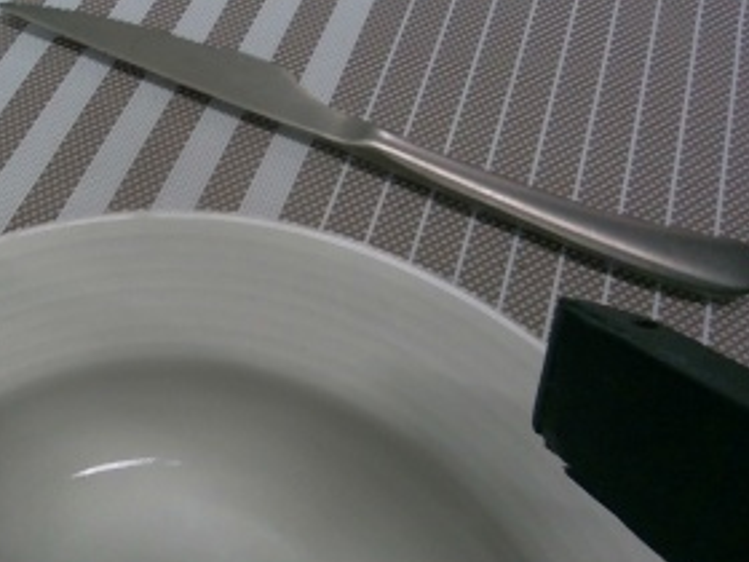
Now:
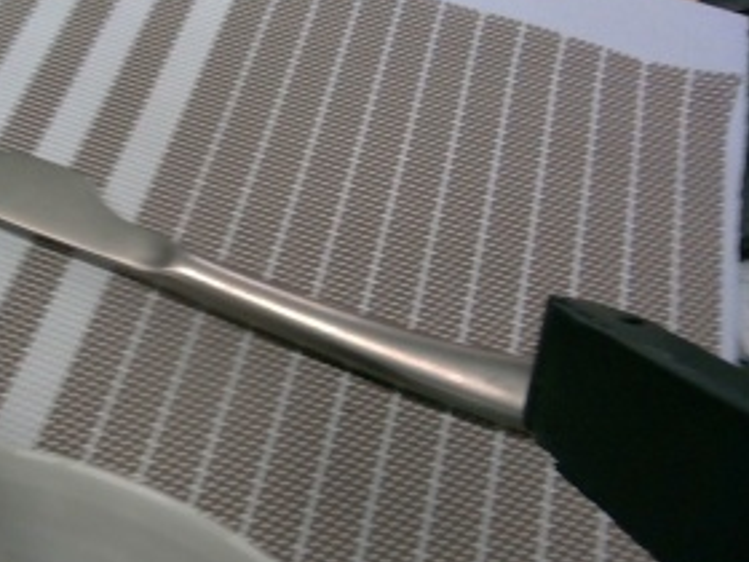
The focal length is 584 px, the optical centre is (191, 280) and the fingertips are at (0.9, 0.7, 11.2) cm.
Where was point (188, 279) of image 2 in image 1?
[379, 150]
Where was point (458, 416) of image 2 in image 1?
[618, 277]
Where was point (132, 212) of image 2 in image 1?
[325, 97]
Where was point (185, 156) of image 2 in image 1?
[370, 54]
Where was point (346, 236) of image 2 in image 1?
[513, 121]
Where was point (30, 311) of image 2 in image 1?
[242, 172]
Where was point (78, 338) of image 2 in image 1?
[285, 193]
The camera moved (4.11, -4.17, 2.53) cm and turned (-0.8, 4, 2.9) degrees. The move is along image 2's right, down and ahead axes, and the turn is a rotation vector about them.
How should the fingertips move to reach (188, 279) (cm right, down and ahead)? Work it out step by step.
Match in image 1: (379, 150)
Lens distortion: small
Without the rotation = (379, 150) rotated by (0.8, -4, -2.9) degrees = (329, 136)
Parallax in y = 136 - 279 = -143 px
Pixels from centre = 136 - 280 = -144 px
Depth = (focal length * move down - pixels from centre * move ahead) / parallax = (584 * (-4.17) - (-144) * 2.53) / (-143) = (-2435.28 - (-364.32)) / (-143) = -2070.96 / (-143) = 14.5 cm
Right of the camera = (x - centre x) * depth / focal length = (188 - 191) * 14.5 / 584 = -0.1 cm
Down from the camera = (y - centre y) * depth / focal length = (279 - 280) * 14.5 / 584 = 0.0 cm
From the fingertips = (right, down, depth) - fingertips = (-0.1, 0.0, 14.5) - (0.9, 0.7, 11.2) = (-1.0, -0.7, 3.3) cm
Would closing now pinch that exact spot? no
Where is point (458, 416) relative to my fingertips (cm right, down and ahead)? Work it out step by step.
Match in image 1: (618, 277)
Lens distortion: small
Without the rotation = (618, 277) rotated by (0.8, -4, -2.9) degrees = (558, 250)
Parallax in y = 250 - 416 = -166 px
Pixels from centre = 250 - 280 = -30 px
Depth = (focal length * move down - pixels from centre * move ahead) / parallax = (584 * (-4.17) - (-30) * 2.53) / (-166) = (-2435.28 - (-75.9)) / (-166) = -2359.38 / (-166) = 14.2 cm
Right of the camera = (x - centre x) * depth / focal length = (458 - 191) * 14.2 / 584 = 6.5 cm
Down from the camera = (y - centre y) * depth / focal length = (416 - 280) * 14.2 / 584 = 3.3 cm
From the fingertips = (right, down, depth) - fingertips = (6.5, 3.3, 14.2) - (0.9, 0.7, 11.2) = (5.6, 2.6, 3.0) cm
Would closing now pinch that exact spot? no
